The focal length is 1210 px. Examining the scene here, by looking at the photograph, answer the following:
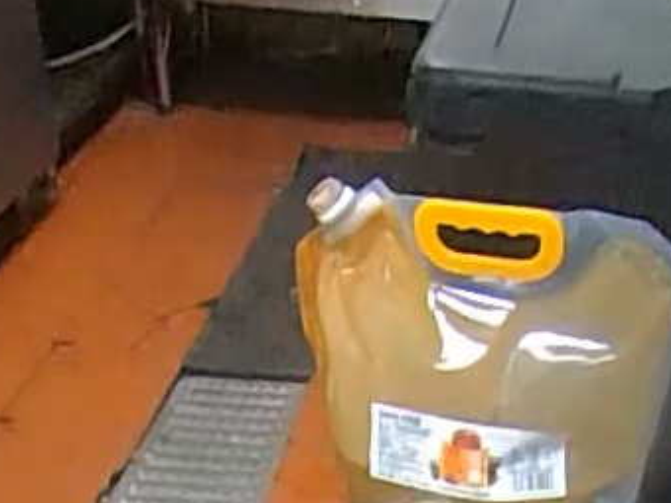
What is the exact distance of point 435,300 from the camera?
86.7cm

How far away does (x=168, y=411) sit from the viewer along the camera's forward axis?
282.5 centimetres

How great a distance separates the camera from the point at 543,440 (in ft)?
2.757

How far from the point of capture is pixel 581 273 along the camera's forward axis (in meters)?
0.807

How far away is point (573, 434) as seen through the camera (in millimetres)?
866

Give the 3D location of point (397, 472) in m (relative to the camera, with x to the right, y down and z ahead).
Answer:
(0.046, 0.162, 0.880)

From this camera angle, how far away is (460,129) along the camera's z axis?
0.931 metres

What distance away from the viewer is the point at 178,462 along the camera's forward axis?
2.665m

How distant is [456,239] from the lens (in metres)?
0.833

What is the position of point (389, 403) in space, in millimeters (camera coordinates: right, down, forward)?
(41, 113, 903)

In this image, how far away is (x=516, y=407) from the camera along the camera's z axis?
2.852 feet

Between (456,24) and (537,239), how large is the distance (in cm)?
30.2

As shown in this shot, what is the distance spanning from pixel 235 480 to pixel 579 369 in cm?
179.8

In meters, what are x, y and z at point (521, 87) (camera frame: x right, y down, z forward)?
(0.132, -0.115, 0.856)
